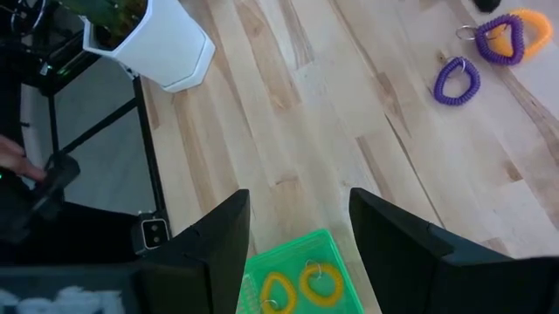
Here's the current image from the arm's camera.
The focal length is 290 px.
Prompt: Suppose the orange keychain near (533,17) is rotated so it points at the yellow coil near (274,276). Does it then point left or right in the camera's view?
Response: left

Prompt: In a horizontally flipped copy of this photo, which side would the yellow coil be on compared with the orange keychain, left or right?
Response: right

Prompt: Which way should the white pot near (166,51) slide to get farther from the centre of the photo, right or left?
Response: left

